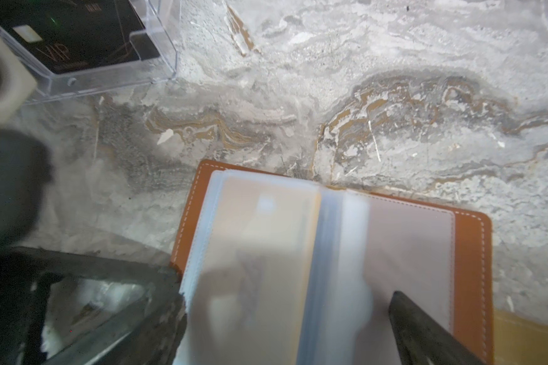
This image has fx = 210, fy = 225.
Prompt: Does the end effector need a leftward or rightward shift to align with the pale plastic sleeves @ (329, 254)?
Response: right

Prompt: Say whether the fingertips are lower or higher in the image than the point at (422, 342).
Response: higher

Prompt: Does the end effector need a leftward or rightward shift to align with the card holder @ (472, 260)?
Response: right

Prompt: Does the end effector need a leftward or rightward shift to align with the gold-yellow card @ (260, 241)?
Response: left

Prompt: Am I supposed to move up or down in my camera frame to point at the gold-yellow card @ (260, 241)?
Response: up

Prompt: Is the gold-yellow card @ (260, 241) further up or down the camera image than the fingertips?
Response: up

